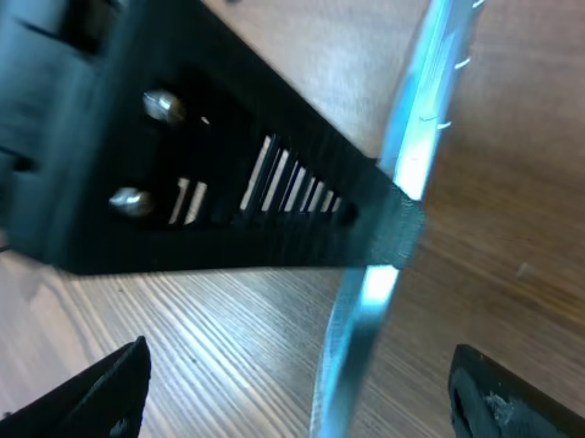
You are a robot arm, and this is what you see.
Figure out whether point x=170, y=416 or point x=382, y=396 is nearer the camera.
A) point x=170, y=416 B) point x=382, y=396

B

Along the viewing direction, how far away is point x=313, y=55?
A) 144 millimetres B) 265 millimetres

B

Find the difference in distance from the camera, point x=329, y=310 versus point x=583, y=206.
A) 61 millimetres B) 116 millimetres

A

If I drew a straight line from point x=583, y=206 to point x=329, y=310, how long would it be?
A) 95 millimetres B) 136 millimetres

B

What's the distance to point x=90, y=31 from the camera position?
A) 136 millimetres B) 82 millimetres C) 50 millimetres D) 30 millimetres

B

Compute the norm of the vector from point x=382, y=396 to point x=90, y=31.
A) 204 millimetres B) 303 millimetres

A

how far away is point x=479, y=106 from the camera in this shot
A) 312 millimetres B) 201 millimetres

B

